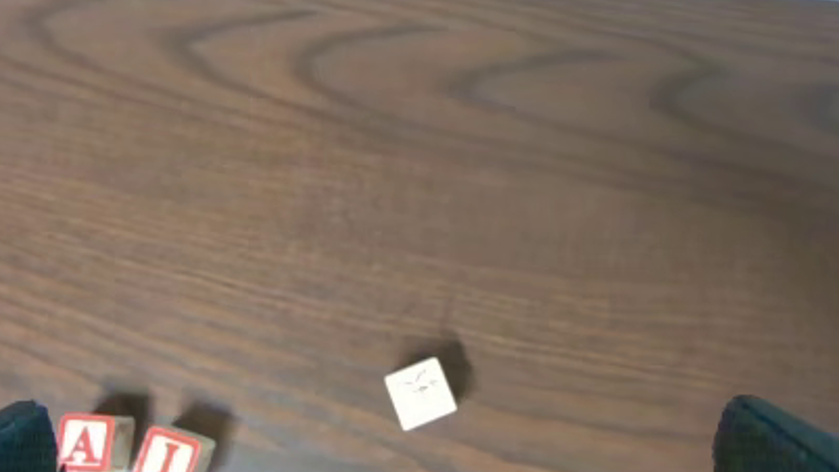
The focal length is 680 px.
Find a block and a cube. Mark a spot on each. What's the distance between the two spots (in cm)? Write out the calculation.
Block: at (416, 385), depth ≈ 36.5 cm
Cube: at (170, 468), depth ≈ 36.0 cm
Difference across the image ≈ 13.9 cm
Depth difference = 36.5 - 36.0 = 0.5 cm
Straight-line distance = √(difference across the image² + depth difference²) = √(13.9² + 0.5²) = 13.9 cm
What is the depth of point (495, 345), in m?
0.398
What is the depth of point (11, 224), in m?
0.443
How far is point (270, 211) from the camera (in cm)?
43.3
